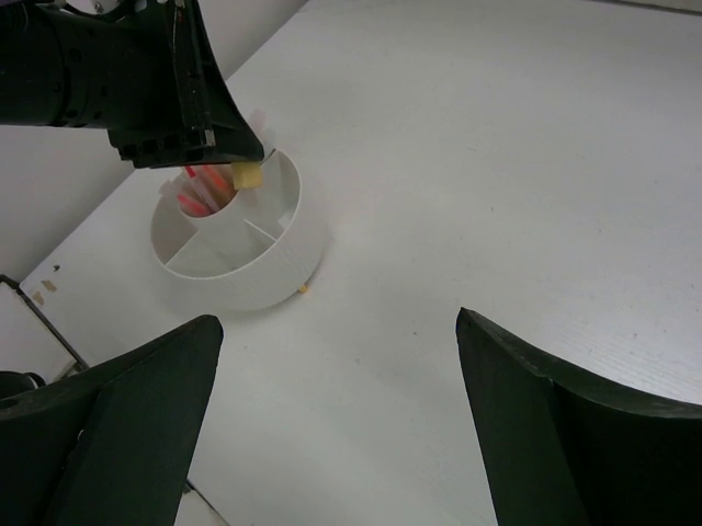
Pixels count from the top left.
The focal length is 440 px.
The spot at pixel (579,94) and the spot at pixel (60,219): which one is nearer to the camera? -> The spot at pixel (579,94).
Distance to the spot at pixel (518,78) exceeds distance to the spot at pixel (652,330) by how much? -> Approximately 162 mm.
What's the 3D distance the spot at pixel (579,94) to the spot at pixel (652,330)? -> Approximately 268 mm.
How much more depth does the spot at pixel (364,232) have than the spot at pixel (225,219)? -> Approximately 89 mm.
